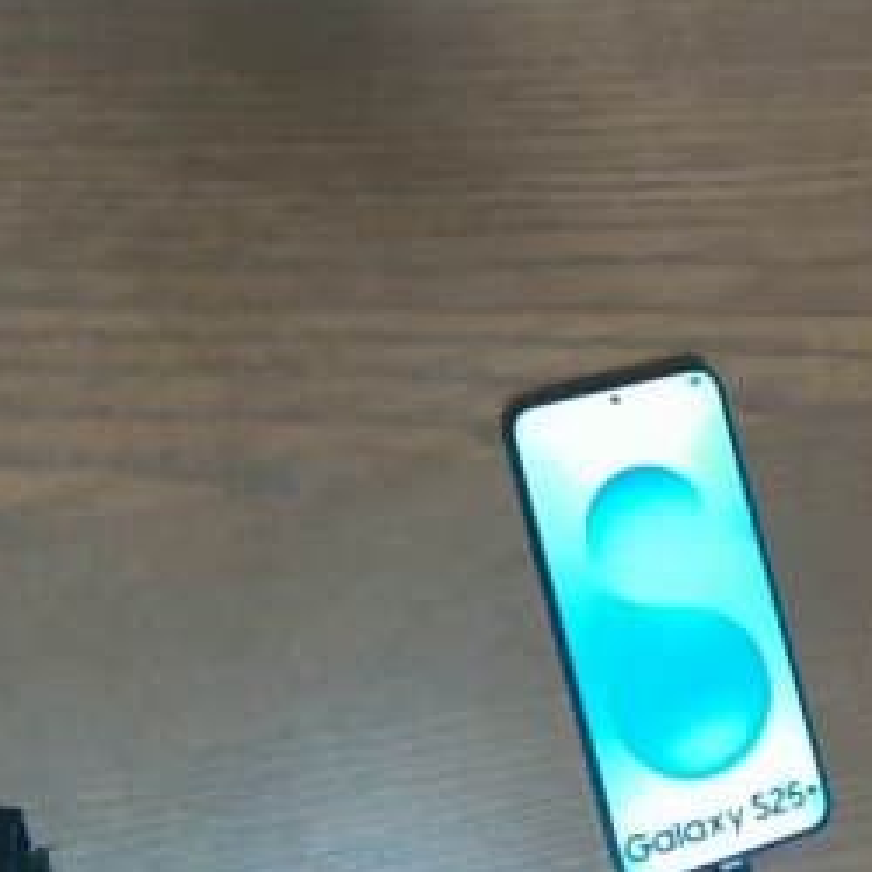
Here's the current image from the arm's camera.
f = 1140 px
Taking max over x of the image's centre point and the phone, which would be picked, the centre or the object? the object
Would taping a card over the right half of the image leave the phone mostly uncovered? no
